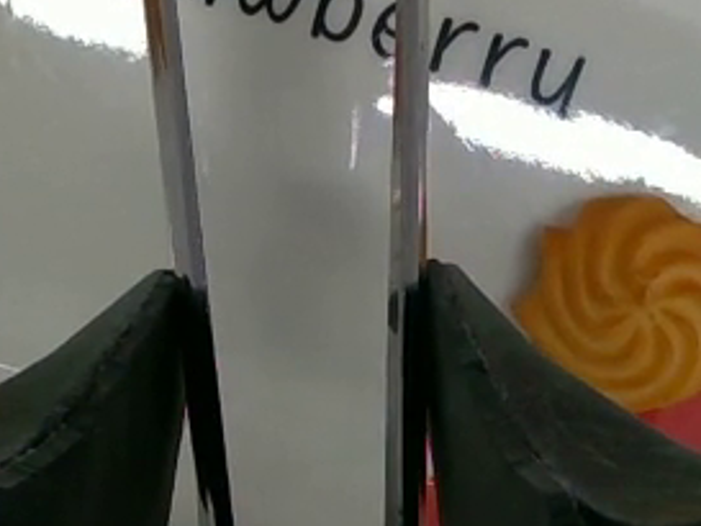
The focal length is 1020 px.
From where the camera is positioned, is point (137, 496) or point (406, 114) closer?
point (137, 496)

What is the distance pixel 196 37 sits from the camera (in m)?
0.180

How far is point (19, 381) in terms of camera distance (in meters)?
0.102

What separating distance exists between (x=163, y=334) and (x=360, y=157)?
76 mm

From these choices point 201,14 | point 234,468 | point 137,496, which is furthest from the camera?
point 234,468

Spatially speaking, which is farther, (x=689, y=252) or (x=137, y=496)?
(x=689, y=252)

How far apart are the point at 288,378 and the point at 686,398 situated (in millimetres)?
78

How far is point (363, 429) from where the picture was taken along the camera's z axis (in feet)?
0.655

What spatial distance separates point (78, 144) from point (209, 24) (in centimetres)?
3.2

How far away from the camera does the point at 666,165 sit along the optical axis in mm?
193

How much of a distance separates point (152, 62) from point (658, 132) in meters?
0.095

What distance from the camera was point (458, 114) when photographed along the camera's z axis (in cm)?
18.7

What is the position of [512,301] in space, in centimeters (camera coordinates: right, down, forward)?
(3.1, 0.7, 19.6)

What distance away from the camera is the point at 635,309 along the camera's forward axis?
18.7 centimetres

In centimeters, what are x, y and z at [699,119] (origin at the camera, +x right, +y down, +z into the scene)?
(6.6, -2.7, 19.1)

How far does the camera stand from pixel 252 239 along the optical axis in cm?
18.9

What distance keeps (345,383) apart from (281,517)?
1.15 inches

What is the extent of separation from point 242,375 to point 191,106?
2.04 inches

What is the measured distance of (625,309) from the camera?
0.187 m

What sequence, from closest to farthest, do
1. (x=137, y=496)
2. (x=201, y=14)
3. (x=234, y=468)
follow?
(x=137, y=496), (x=201, y=14), (x=234, y=468)

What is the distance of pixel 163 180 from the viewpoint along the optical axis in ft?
0.607

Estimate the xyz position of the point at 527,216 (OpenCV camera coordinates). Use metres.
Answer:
(0.033, -0.009, 0.193)
